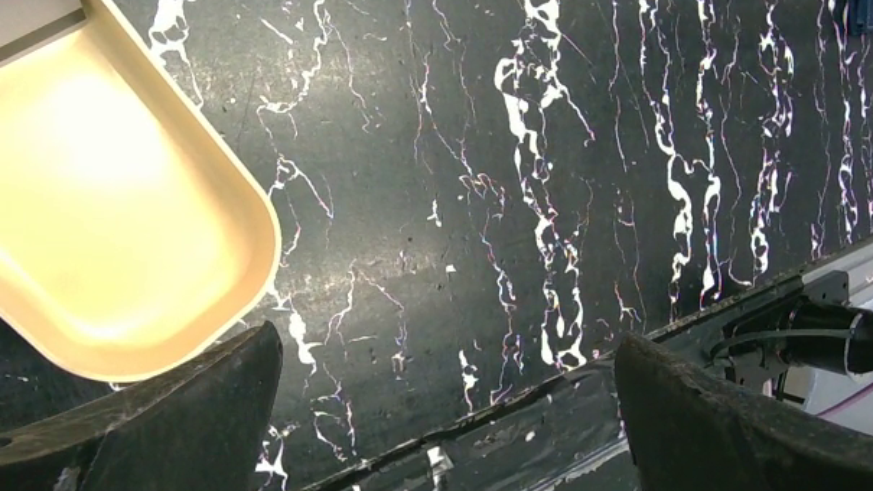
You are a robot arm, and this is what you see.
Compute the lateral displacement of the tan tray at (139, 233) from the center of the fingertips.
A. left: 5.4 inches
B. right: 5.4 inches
A. left: 5.4 inches
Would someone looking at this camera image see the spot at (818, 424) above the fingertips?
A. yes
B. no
B. no
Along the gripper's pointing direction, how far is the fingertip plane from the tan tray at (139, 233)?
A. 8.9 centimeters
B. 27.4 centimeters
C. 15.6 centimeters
A. 8.9 centimeters
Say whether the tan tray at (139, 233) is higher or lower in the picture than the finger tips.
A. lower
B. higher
B. higher
